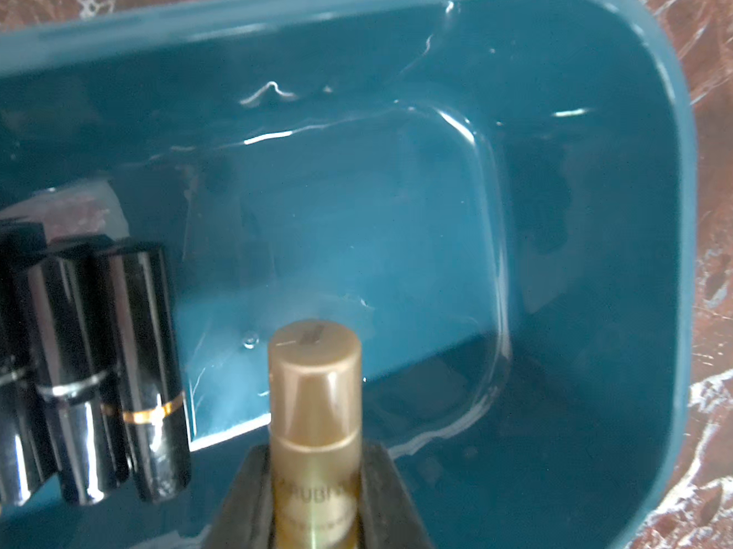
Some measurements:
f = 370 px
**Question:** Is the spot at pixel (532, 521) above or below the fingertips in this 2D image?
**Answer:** below

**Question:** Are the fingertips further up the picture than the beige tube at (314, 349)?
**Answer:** no

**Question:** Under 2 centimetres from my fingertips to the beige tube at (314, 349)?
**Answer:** no

